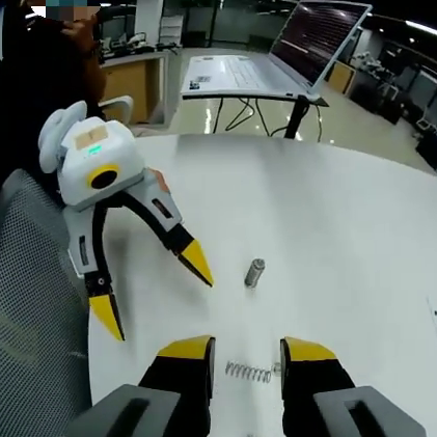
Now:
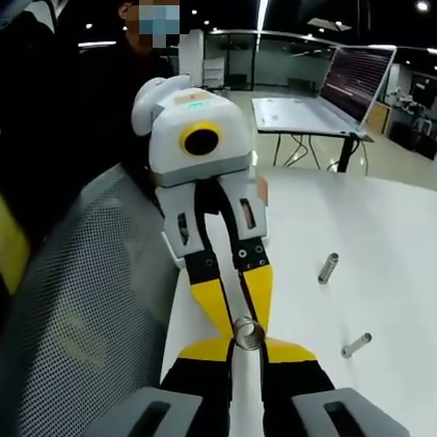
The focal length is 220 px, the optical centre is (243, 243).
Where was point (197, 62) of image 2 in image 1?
[155, 20]
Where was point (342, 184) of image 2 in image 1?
[287, 154]
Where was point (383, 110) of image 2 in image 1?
[347, 71]
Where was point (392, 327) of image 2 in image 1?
[335, 335]
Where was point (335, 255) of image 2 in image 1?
[261, 262]
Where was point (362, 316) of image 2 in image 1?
[298, 323]
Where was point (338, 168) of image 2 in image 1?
[286, 134]
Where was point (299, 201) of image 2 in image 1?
[232, 177]
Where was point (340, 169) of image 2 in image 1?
[288, 135]
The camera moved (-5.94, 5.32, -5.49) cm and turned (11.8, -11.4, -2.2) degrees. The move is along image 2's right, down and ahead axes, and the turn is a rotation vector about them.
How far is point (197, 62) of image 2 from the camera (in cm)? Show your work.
Same point in image 1: (155, 20)
Lens distortion: too large to triangulate
Depth ≈ 423.9 cm
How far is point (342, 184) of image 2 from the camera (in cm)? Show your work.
Same point in image 1: (287, 154)
Lens distortion: too large to triangulate
Depth ≈ 52.6 cm
